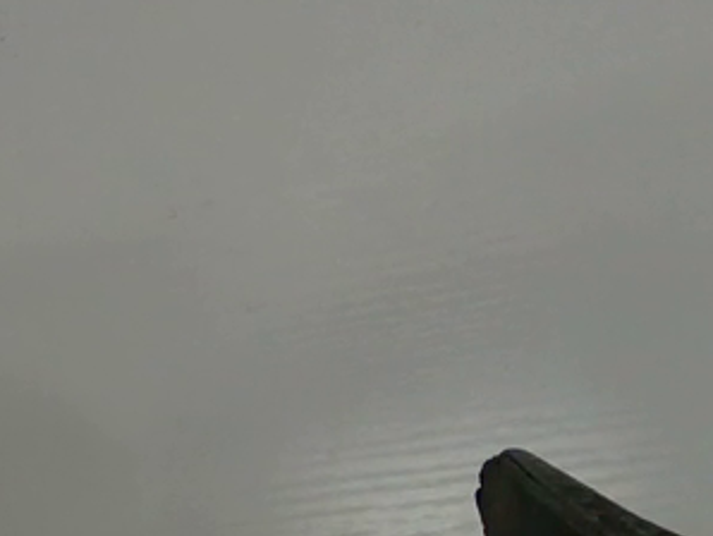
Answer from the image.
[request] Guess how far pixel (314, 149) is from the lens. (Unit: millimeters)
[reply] 295 millimeters
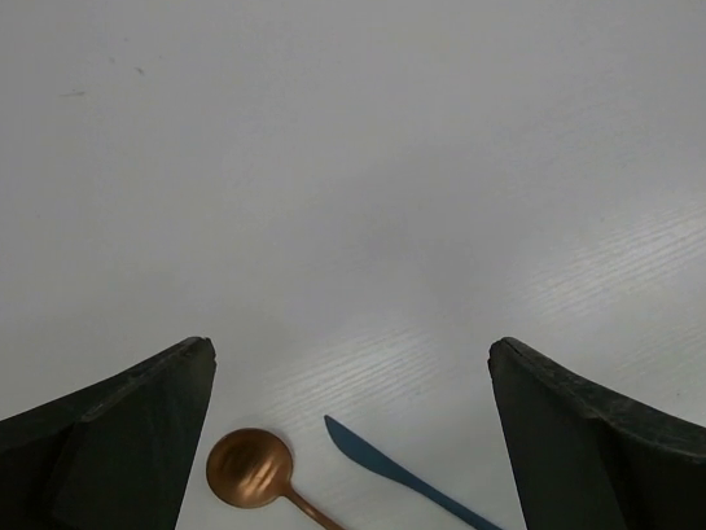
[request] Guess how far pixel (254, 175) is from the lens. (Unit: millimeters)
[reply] 367 millimeters
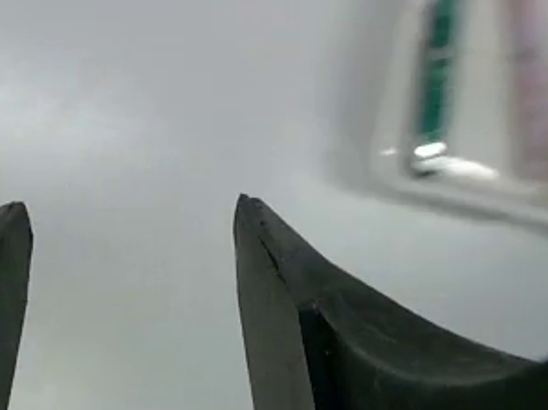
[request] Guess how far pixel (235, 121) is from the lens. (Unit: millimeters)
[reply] 353 millimeters
